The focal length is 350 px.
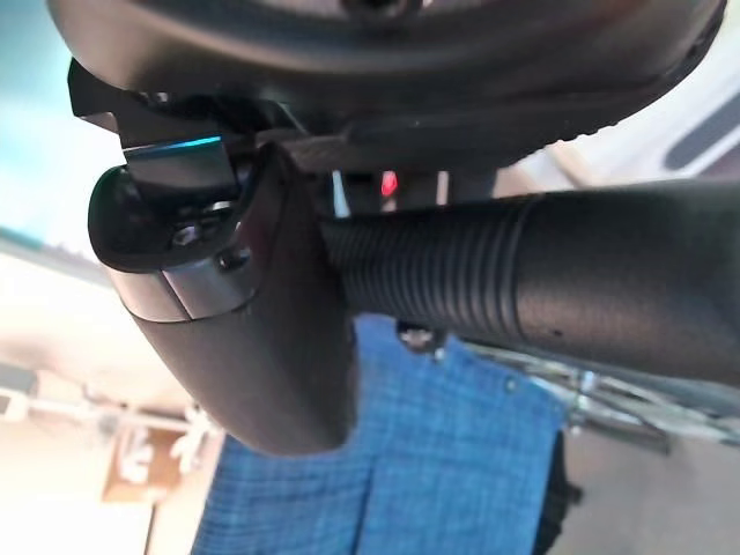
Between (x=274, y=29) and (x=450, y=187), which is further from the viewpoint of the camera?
(x=450, y=187)

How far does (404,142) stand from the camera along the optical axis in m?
0.064

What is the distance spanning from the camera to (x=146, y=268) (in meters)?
0.055

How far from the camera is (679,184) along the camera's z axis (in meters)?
0.056

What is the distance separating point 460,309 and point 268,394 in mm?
45

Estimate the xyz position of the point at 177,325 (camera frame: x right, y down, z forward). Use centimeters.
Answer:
(-3.4, 0.6, 6.2)

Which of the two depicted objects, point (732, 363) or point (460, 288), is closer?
point (732, 363)

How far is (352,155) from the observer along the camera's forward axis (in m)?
0.072

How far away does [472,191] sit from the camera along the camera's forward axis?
0.128 metres

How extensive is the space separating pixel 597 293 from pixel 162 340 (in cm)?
8.1

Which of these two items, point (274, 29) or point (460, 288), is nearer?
point (274, 29)

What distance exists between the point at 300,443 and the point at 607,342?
72 mm

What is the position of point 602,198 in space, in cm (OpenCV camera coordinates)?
(4.0, -1.6, 6.0)

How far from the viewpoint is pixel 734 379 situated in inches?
2.20

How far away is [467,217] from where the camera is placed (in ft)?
0.240

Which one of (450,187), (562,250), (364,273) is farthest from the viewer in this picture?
(450,187)

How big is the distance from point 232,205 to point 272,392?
0.129 ft

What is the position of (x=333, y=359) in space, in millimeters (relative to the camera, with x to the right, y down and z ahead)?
(-9, 17, 86)

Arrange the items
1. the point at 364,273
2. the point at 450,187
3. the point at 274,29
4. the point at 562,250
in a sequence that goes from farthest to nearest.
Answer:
the point at 450,187, the point at 364,273, the point at 562,250, the point at 274,29

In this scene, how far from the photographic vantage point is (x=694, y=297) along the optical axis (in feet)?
0.166

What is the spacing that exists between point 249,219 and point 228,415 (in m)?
0.047

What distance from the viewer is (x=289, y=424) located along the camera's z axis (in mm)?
82

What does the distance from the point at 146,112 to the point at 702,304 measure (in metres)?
0.091
